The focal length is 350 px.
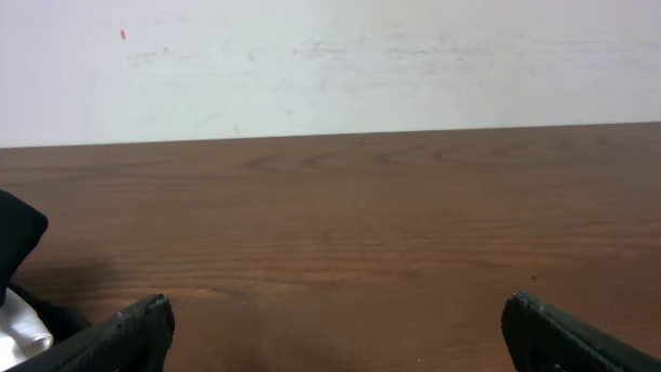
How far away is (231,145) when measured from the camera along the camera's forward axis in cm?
57.5

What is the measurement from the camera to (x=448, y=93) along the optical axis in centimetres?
60.4

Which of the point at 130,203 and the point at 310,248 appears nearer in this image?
the point at 310,248

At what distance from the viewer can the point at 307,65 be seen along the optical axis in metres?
0.555

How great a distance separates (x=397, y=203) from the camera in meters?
0.441

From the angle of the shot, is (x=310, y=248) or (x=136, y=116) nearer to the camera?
(x=310, y=248)

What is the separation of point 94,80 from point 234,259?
39.0cm

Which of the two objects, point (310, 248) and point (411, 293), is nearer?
point (411, 293)

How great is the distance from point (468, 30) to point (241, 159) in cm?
41.2

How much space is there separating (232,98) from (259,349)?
0.411 m

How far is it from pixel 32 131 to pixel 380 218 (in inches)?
21.99

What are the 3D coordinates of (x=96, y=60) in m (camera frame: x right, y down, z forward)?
(-0.342, -0.183, 0.519)

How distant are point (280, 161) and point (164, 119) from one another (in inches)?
8.17

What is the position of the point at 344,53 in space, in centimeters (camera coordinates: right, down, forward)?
(2.2, -20.7, 55.2)

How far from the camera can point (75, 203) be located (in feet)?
1.422

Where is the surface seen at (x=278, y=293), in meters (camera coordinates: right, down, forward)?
(-0.046, 0.096, 0.316)

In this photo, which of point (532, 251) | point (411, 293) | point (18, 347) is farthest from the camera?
point (532, 251)

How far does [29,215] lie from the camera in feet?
0.727

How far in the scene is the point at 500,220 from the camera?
0.411 m

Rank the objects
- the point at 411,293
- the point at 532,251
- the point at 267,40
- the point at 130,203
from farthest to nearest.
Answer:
the point at 267,40 → the point at 130,203 → the point at 532,251 → the point at 411,293

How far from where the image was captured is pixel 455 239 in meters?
0.381

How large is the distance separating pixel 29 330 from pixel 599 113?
2.805ft

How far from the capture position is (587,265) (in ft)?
1.140
